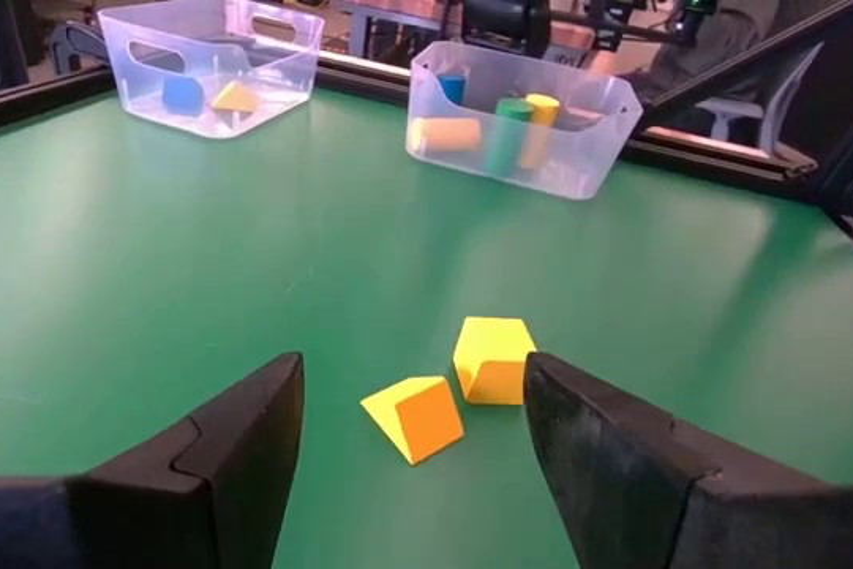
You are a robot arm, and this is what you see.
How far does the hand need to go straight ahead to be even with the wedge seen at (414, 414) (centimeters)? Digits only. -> 9.0
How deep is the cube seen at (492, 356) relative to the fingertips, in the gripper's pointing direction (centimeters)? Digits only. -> 11.2
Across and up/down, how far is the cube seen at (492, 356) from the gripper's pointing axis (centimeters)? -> right by 4.3, down by 5.2
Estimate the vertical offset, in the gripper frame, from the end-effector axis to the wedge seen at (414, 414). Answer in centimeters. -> down by 6.9
